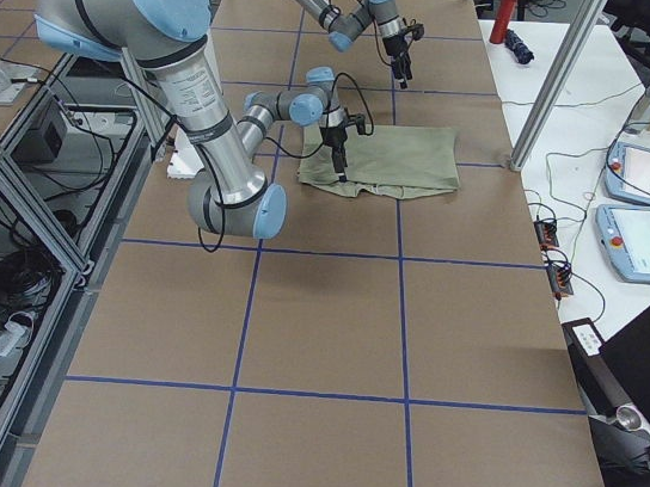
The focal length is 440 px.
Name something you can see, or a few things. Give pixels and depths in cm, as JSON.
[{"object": "aluminium frame post", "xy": [580, 31], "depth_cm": 105.3}, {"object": "red bottle", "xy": [508, 6], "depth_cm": 194.6}, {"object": "dark folded umbrella", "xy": [523, 54], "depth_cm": 196.3}, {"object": "orange black connector block", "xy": [546, 229], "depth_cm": 136.5}, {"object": "white power strip", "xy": [13, 332], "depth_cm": 184.3}]
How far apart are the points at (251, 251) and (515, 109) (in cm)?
128.1
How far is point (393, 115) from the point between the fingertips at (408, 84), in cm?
11.5
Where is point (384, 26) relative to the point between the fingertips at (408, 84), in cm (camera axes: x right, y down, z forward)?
-10.3, -13.5, -12.4
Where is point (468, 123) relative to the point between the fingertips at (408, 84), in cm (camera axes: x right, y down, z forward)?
22.5, 12.9, 3.1
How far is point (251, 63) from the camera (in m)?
1.792
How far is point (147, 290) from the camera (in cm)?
117.8
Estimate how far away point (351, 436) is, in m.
0.961
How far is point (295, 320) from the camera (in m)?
1.125
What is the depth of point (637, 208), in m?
1.455
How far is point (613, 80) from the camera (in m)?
1.927
